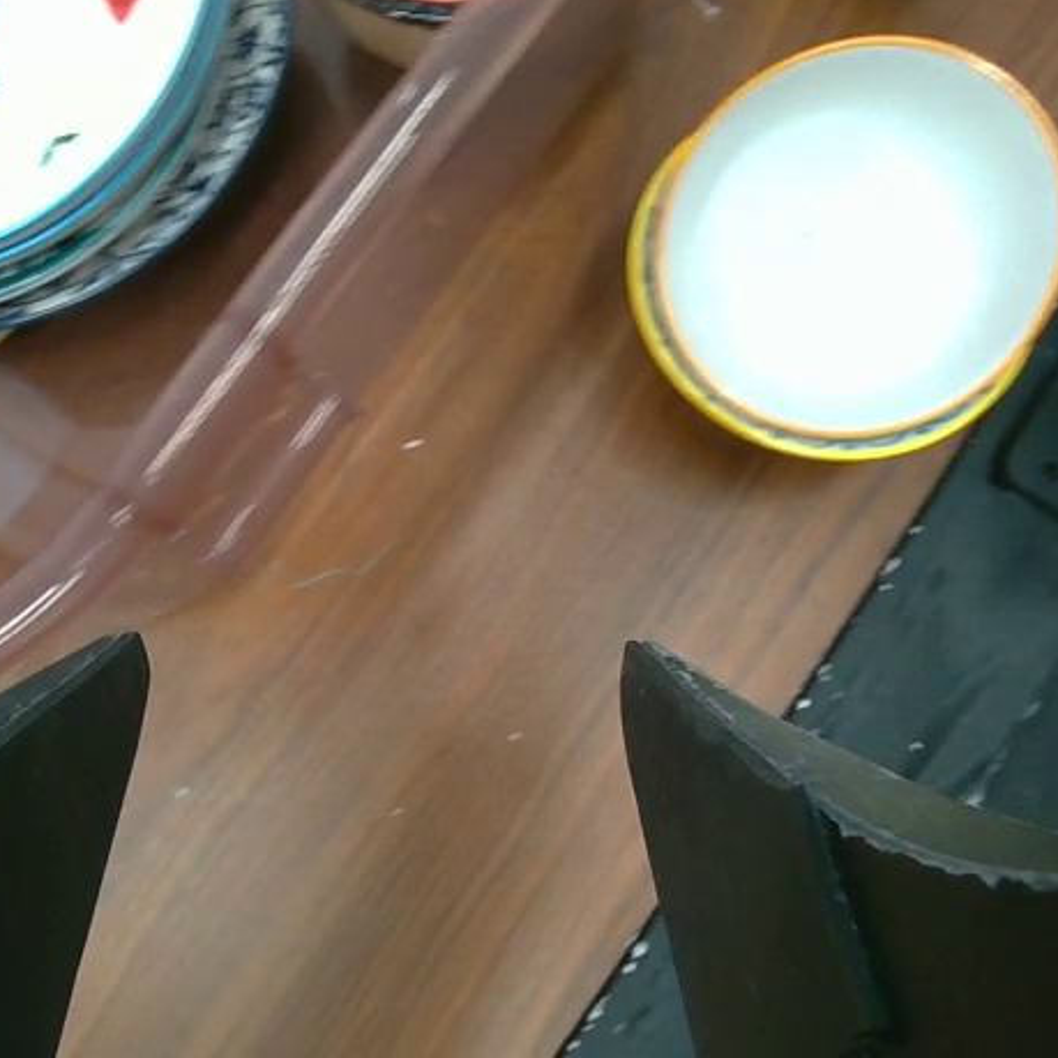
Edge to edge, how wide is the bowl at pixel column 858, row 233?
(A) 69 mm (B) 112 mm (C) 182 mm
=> B
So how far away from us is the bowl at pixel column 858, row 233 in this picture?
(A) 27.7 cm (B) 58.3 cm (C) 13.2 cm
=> A
